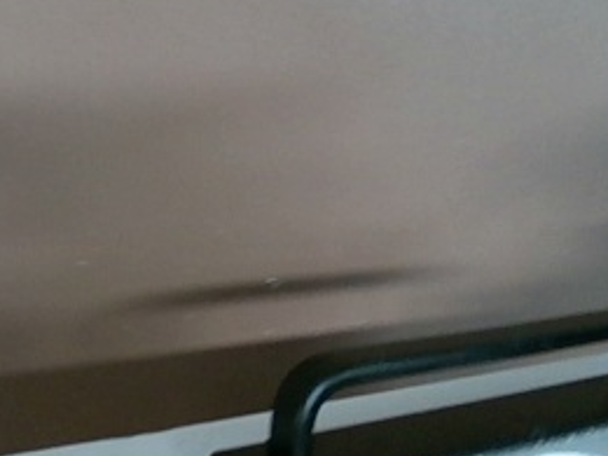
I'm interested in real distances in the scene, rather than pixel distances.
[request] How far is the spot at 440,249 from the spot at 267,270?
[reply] Somewhere around 112mm.
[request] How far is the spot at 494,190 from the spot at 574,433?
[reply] Somewhere around 213mm.
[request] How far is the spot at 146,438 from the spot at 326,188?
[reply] Somewhere around 195mm.
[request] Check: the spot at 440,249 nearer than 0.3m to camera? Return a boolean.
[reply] false
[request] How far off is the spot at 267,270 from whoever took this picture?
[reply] Approximately 445mm.
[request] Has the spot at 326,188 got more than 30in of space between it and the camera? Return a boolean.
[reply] false
